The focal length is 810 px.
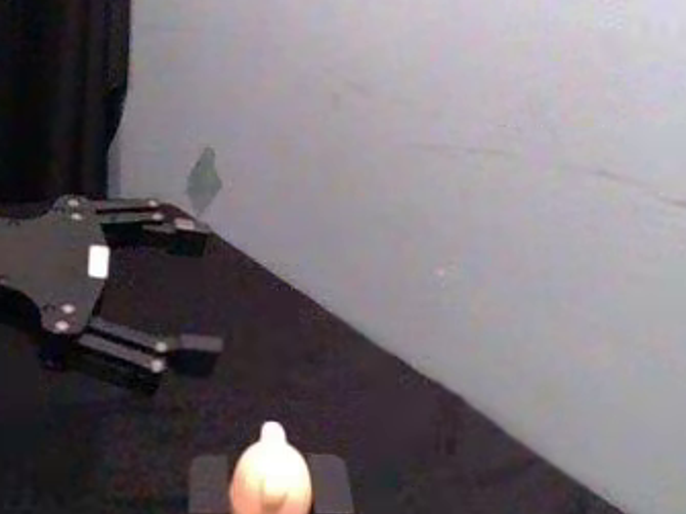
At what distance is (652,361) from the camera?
46.9cm

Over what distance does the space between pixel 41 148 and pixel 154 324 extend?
451 mm

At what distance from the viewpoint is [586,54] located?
477 mm

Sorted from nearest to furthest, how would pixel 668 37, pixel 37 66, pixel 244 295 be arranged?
pixel 668 37, pixel 244 295, pixel 37 66

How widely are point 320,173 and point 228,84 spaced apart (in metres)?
0.17

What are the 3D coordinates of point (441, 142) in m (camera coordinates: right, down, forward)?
(0.066, -0.080, 0.569)

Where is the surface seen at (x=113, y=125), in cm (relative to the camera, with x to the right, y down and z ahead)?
(-28.5, -16.3, 97.0)

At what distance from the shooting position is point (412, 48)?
57.9 cm

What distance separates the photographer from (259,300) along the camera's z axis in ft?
2.20

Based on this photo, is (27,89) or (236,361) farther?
(27,89)

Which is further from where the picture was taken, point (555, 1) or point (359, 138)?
point (359, 138)

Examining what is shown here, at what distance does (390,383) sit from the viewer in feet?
1.87

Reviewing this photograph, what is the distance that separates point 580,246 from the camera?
0.49 metres

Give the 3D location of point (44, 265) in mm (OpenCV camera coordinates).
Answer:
(-129, 4, 336)

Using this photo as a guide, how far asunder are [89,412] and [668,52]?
1.248 ft

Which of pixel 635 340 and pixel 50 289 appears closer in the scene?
pixel 50 289

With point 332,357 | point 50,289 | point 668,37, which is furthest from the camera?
point 332,357

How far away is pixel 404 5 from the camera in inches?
22.90

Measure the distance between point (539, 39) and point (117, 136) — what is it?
0.63 meters

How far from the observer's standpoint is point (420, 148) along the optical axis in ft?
1.92

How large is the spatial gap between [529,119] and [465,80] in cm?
5.8

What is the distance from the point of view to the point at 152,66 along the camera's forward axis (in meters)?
0.89

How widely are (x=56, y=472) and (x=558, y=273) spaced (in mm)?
313
